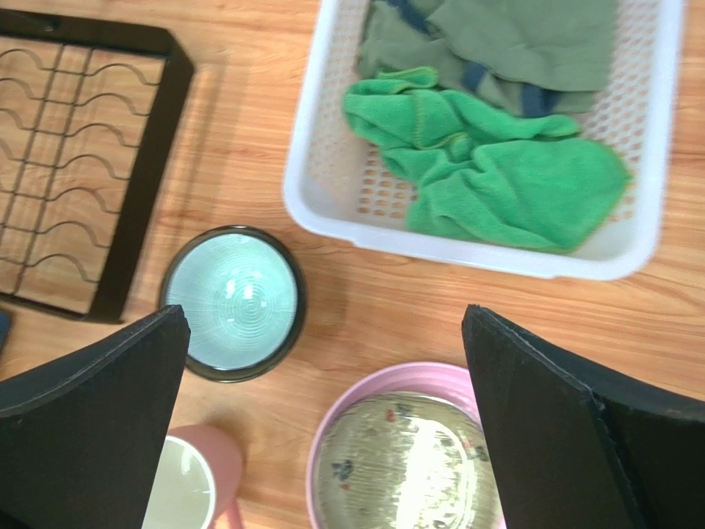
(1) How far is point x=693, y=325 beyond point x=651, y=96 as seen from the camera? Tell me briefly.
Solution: Looks like 68mm.
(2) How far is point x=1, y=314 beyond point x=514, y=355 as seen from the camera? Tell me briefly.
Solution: Looks like 348mm.
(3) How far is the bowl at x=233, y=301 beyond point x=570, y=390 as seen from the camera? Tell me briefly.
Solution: Looks like 331mm.
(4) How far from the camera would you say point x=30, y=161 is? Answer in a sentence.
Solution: It's about 499mm away.
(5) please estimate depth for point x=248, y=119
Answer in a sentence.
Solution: It's roughly 486mm from the lens.
